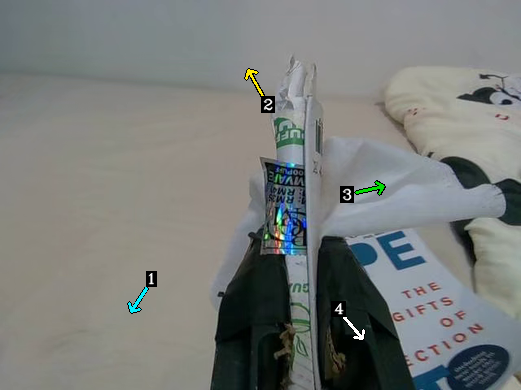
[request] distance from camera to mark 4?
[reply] 2.4 inches.
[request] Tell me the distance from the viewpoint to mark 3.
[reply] 4.3 inches.
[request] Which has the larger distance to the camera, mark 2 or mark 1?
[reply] Mark 2.
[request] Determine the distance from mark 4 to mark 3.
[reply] 2.3 inches.
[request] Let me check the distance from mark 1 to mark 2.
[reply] 28.3 inches.
